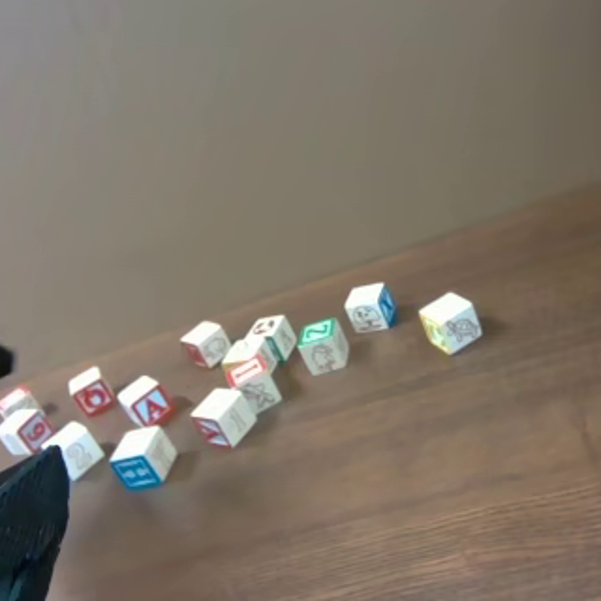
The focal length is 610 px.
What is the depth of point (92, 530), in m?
0.419
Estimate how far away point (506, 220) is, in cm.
61.6
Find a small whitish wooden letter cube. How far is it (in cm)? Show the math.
Position in the image: (447, 316)
Edges: (437, 301), (464, 346)
Size in the image = √((464 - 437)² + (346 - 301)²) = 52 px
Actual size ≈ 3.9 cm
Depth = focal length · actual size / size in the image = 610 · 3.9 / 52 = 45.8 cm
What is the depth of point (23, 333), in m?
0.683
